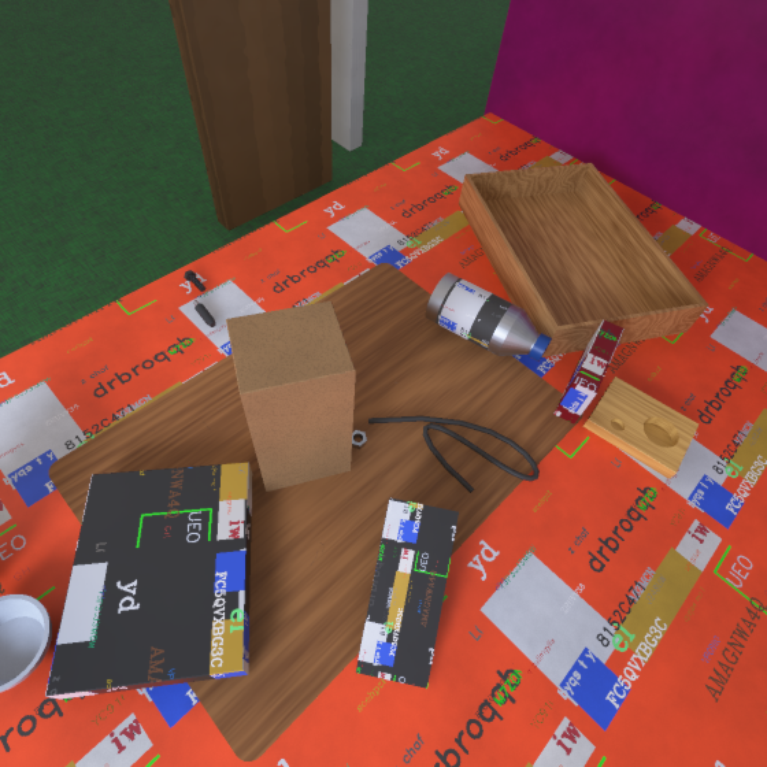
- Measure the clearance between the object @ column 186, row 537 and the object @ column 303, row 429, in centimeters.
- Approx. 0.9 centimeters
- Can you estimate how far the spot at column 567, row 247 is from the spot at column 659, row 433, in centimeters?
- Approx. 29.9 centimeters
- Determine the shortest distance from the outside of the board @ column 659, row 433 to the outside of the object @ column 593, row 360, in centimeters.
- Approx. 0.9 centimeters
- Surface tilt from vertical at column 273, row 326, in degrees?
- Approx. 90 deg
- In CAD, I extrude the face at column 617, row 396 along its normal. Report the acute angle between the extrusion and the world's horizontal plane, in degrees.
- Approx. 90 deg
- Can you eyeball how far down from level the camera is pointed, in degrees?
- Approx. 55 deg
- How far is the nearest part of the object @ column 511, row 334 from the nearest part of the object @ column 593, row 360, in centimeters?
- Approx. 3.9 centimeters
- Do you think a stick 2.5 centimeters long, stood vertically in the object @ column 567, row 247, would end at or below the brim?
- Yes
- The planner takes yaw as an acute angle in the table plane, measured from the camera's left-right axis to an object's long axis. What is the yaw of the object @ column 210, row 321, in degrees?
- Approx. 52 deg
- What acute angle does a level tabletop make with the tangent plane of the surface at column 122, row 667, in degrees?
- Approx. 0 deg
